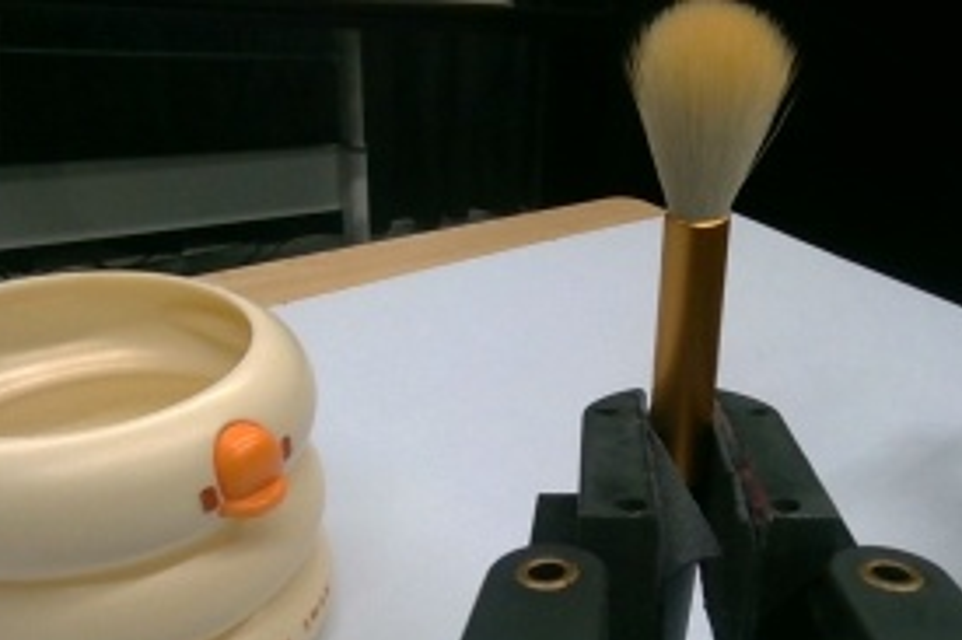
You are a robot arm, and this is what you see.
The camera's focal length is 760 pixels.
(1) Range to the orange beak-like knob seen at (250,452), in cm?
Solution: 16.6 cm
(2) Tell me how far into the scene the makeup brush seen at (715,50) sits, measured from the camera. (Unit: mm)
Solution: 78 mm
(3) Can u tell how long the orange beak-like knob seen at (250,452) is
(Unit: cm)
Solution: 2.1 cm
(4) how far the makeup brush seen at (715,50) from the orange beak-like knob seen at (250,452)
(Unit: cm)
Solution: 13.3 cm
